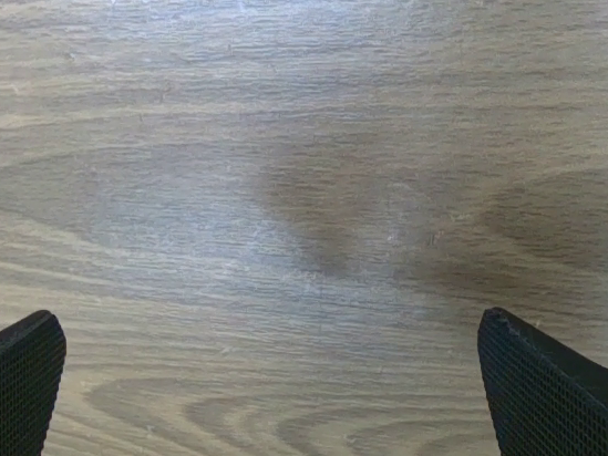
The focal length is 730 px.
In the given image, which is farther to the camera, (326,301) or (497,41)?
(326,301)

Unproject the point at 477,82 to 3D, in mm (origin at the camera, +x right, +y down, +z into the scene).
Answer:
(40, -34, 168)

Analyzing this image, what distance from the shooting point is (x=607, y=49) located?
6.22 inches

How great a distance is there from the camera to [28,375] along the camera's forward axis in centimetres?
13.0

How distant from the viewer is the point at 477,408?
0.190 metres

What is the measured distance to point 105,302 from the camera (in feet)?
0.718

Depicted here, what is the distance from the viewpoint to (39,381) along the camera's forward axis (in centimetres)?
13.5

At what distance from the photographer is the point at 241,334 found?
0.678 ft

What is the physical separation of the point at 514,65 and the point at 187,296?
0.108 metres

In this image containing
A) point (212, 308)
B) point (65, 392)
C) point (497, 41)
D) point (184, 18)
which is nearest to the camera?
point (497, 41)

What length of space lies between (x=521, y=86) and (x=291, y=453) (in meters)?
0.121

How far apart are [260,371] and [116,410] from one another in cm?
5.4

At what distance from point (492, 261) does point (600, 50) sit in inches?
2.15

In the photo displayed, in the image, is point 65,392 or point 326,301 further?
point 65,392

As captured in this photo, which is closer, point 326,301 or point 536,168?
point 536,168

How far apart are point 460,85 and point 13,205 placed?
138 millimetres

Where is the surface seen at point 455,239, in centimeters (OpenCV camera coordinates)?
(3.8, 0.3, 18.0)

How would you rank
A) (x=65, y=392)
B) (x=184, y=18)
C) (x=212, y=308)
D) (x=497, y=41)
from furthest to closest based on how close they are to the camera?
(x=65, y=392)
(x=212, y=308)
(x=184, y=18)
(x=497, y=41)

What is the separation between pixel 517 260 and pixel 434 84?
4.7 cm

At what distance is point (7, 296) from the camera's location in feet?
0.756

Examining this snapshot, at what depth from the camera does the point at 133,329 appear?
21.8 centimetres

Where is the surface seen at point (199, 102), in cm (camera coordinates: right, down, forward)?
(-2.8, -3.3, 19.1)

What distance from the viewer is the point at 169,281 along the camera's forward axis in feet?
0.687
